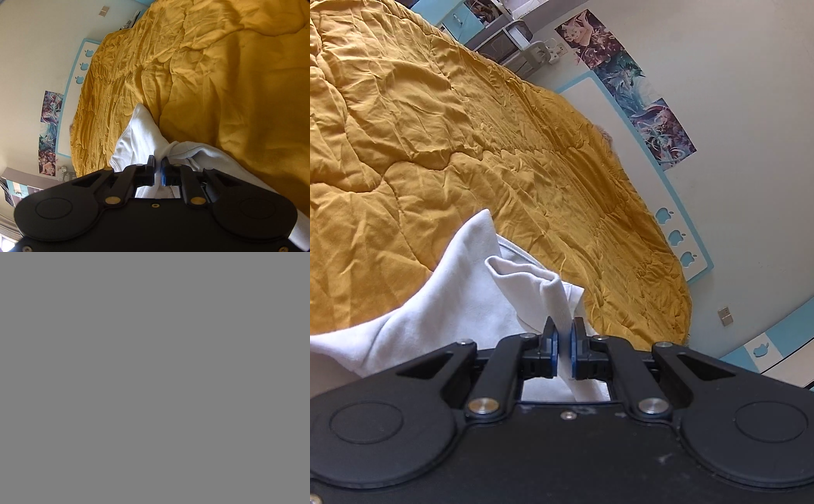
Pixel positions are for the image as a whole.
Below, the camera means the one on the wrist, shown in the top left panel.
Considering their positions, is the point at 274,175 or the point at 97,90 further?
the point at 97,90

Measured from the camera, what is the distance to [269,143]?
0.262 feet

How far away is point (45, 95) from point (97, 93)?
85.0 cm

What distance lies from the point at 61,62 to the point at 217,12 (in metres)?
1.842

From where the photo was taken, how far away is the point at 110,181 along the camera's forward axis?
8.0 centimetres

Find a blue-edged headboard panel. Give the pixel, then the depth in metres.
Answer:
(77, 77), 1.486 metres

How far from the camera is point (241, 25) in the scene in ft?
0.391

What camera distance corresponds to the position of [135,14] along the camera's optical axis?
49.99 inches

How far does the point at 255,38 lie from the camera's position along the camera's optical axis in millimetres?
97

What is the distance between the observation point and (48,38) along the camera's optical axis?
1.157 meters

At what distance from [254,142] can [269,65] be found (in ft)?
0.216

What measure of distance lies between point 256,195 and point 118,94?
21.75 inches

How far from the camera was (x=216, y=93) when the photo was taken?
0.138 m

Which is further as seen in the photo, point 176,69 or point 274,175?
point 176,69

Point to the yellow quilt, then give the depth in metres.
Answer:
(213, 77), 0.143 metres

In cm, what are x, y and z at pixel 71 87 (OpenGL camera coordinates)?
(-102.6, 46.2, -149.4)

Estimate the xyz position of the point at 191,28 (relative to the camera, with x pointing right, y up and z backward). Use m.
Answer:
(0.062, 0.169, -0.205)

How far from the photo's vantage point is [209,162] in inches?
4.70

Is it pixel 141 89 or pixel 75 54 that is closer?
pixel 141 89
